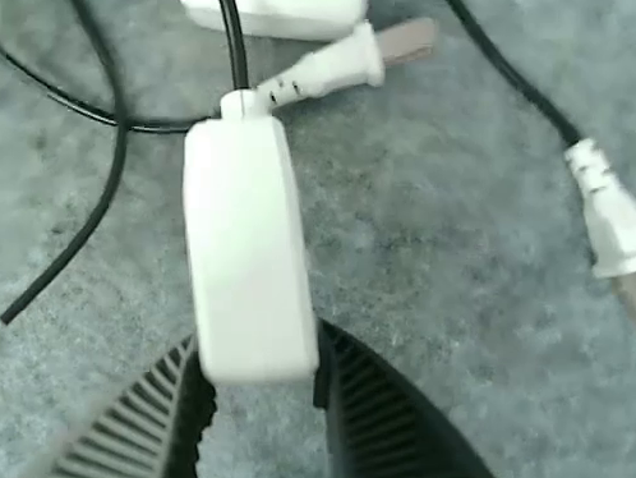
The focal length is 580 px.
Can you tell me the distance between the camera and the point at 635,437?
0.566ft

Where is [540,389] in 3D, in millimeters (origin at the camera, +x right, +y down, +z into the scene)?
(65, 44, 172)

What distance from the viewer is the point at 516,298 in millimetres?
171

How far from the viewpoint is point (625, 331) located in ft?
0.564

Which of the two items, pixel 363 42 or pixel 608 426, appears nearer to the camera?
pixel 363 42

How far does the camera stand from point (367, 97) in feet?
0.556

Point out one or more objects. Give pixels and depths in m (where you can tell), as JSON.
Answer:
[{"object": "loose plug", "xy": [617, 230], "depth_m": 0.156}, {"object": "white two-prong plug", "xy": [344, 60], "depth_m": 0.153}, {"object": "long white outlet socket", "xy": [248, 243]}]

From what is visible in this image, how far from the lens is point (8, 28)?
0.168 metres

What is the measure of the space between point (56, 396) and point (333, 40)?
0.429 ft

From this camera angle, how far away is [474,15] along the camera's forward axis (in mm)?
170

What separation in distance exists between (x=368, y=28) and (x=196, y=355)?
94mm

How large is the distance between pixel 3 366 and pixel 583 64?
191mm

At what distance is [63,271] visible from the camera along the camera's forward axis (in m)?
0.168

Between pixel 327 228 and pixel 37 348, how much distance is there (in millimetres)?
94

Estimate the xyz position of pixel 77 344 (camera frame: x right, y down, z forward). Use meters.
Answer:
(-0.072, 0.031, 0.169)

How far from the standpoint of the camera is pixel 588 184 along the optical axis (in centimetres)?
16.5

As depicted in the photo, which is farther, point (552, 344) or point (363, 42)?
point (552, 344)

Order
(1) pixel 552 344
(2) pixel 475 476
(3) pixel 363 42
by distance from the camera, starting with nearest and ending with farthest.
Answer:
(2) pixel 475 476, (3) pixel 363 42, (1) pixel 552 344
